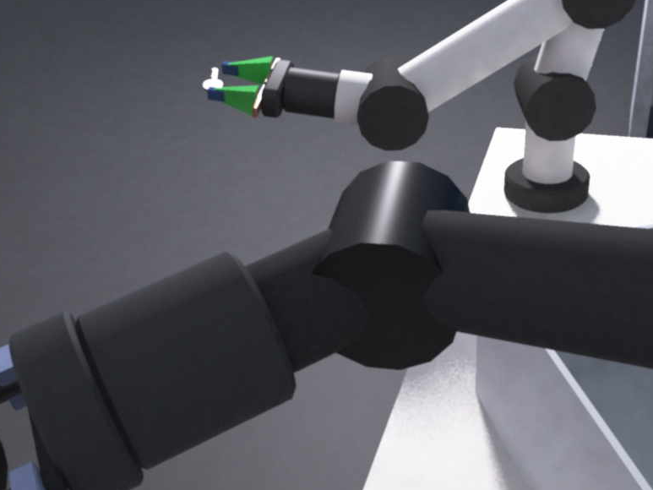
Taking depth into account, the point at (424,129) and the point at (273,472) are 87cm apart.
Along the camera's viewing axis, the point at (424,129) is 109cm out.
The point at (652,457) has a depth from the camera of 80cm.
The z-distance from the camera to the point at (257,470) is 168cm.
